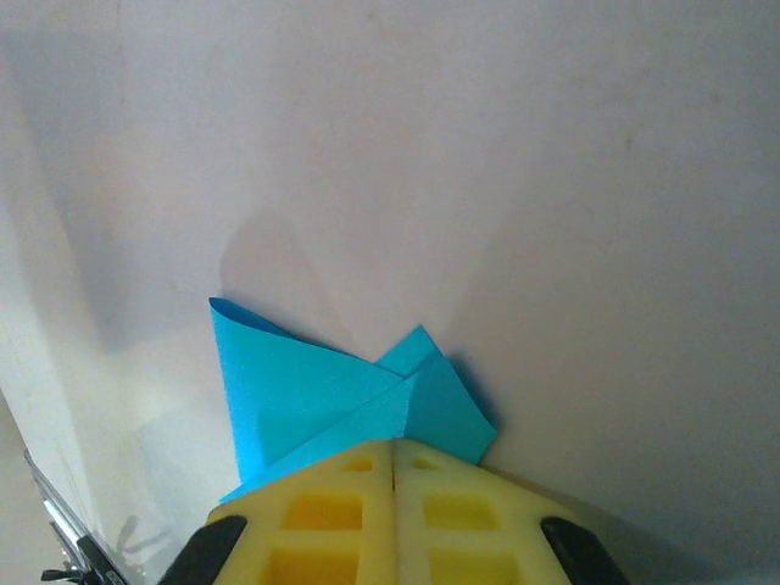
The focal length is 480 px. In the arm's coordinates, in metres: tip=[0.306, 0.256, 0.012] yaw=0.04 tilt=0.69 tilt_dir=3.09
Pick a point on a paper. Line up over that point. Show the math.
Paper: pixel (307, 401)
Going straight down, the gripper lands at: (399, 459)
Error right in the picture ~ -0.024 m
Error up in the picture ~ 0.005 m
Picture right, in the arm's axes = (cos(yaw), sin(yaw)) = (cos(0.04), sin(0.04)) = (0.999, 0.040)
Picture up, in the arm's axes = (-sin(yaw), cos(yaw)) = (-0.040, 0.999)
Move = error right * picture right + error up * picture up = -0.024 * (0.999, 0.040) + 0.005 * (-0.040, 0.999) = (-0.024, 0.004) m
Target = tip + move = (0.306, 0.256) + (-0.024, 0.004) = (0.282, 0.260) m
Length of the move = sqrt((-0.024)**2 + 0.004**2) = 0.024 m
Lined up before moving (within 0.02 m)? 0.024 >= 0.02, so no
